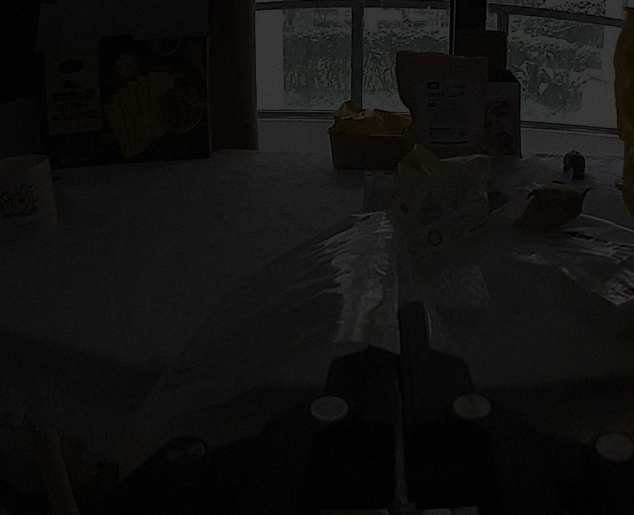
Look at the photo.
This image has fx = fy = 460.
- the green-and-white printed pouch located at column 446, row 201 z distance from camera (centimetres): 41
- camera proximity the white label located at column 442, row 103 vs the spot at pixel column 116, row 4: white label located at column 442, row 103
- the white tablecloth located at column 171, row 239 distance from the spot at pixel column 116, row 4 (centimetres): 55
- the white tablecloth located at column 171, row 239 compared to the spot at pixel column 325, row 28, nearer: white tablecloth located at column 171, row 239
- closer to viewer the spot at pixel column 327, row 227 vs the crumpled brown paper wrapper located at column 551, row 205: crumpled brown paper wrapper located at column 551, row 205
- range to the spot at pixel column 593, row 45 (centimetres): 199
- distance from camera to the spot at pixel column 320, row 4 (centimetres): 222
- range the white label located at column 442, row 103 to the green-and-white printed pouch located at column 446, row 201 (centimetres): 26
